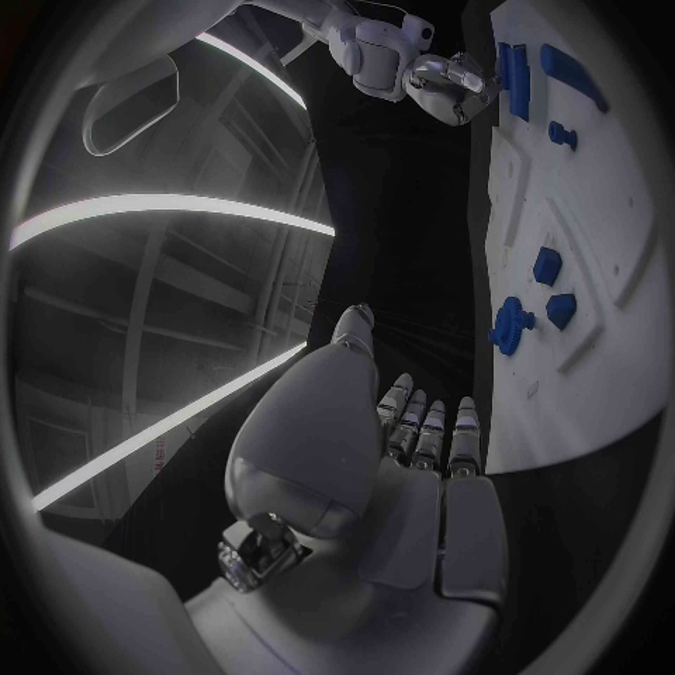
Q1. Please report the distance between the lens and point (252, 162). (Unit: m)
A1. Estimated at 1.99 m.

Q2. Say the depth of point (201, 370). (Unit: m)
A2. 2.03 m, roughly.

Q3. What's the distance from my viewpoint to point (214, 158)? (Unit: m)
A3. Close to 1.60 m.

